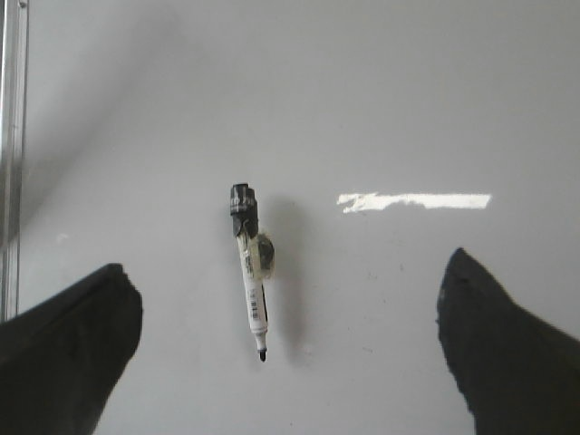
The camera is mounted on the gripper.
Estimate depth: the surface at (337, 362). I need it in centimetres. Approx. 36.2 centimetres
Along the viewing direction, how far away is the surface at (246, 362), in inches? Approx. 14.5 inches
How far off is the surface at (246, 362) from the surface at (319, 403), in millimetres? Approx. 67 millimetres
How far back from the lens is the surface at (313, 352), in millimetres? Approx. 365 millimetres
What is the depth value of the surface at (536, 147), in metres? Approx. 0.369 metres
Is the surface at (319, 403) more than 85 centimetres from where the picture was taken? No
